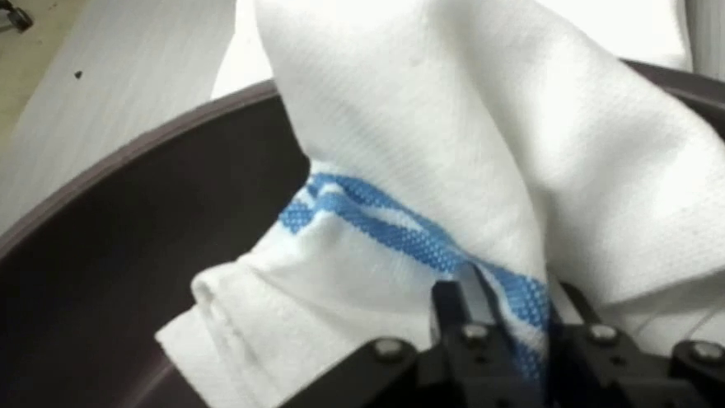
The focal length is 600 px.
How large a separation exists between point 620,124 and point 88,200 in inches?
5.33

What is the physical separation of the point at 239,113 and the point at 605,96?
3.72 inches

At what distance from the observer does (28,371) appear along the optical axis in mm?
177

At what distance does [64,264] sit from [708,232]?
0.166 meters

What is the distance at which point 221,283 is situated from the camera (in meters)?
0.176

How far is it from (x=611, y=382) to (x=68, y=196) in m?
0.134

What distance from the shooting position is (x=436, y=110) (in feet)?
0.486

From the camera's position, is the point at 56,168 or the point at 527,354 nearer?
the point at 527,354

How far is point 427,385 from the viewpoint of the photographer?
0.116 meters

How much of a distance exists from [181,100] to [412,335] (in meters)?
0.161

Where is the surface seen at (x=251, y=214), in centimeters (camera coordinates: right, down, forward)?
(-3.4, 0.3, 18.9)

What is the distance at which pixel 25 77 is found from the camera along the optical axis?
175.7cm

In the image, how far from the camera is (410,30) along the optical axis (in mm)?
148

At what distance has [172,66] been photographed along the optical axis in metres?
0.284

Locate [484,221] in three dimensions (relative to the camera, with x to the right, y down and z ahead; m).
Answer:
(0.030, 0.004, 0.148)

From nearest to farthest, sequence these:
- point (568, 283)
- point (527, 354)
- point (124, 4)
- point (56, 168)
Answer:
point (527, 354) → point (568, 283) → point (56, 168) → point (124, 4)

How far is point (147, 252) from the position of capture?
0.181 metres

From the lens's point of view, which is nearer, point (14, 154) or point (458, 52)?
point (458, 52)

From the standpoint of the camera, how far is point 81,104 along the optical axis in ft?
0.958

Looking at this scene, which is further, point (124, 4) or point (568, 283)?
point (124, 4)

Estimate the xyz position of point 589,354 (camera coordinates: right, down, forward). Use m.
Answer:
(0.046, 0.030, 0.118)

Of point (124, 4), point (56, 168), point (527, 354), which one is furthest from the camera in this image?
point (124, 4)
